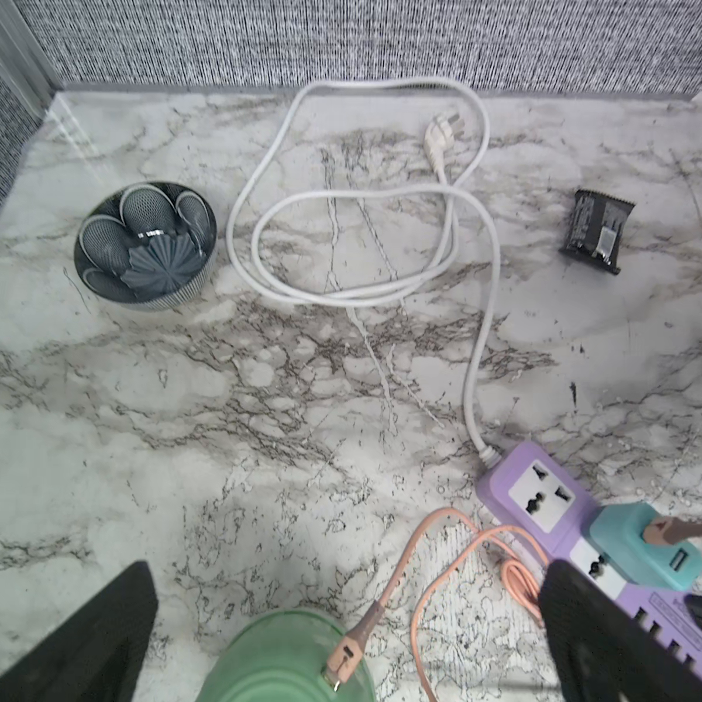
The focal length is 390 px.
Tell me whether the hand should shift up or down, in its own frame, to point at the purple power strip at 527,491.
down

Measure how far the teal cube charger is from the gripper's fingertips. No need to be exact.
about 0.21 metres

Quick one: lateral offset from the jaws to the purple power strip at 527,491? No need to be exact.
right by 0.13 metres

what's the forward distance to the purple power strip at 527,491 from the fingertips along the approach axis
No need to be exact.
about 0.14 metres

